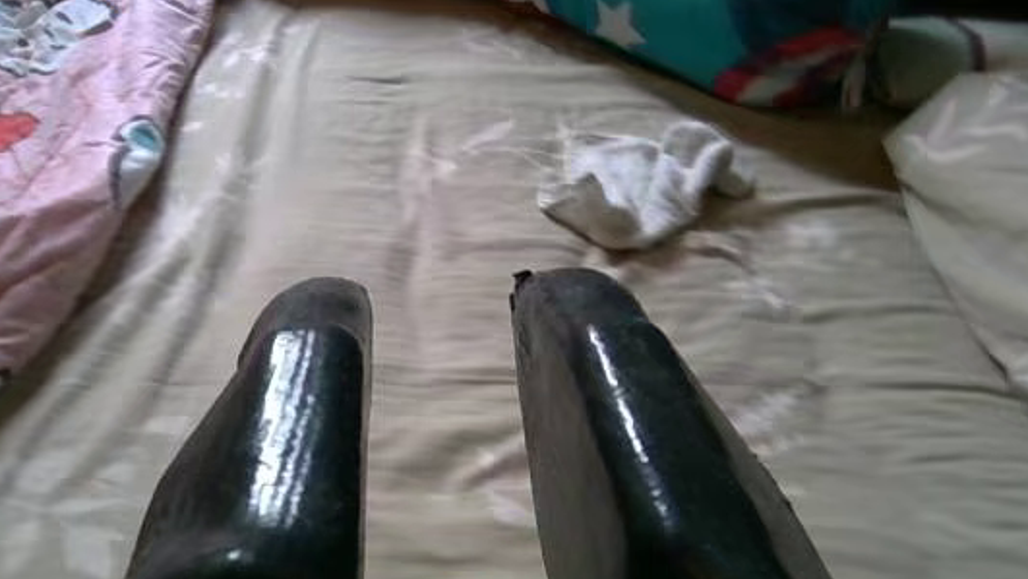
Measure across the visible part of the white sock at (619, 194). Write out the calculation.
Actual span ≈ 19.1 cm
Opposite edges: (545, 213), (740, 165)
Span in the image = √((740 - 545)² + (213 - 165)²) = 201 px
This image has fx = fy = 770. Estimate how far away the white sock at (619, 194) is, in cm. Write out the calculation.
Distance from the camera = focal length · actual span / span in the image = 770 · 19.1 / 201 = 73.2 cm
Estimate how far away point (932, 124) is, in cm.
64.4
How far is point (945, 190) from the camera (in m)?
0.61
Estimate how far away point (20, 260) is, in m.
0.55
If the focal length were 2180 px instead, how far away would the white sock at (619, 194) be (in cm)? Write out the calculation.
Distance from the camera = focal length · actual span / span in the image = 2180 · 19.1 / 201 = 207.2 cm
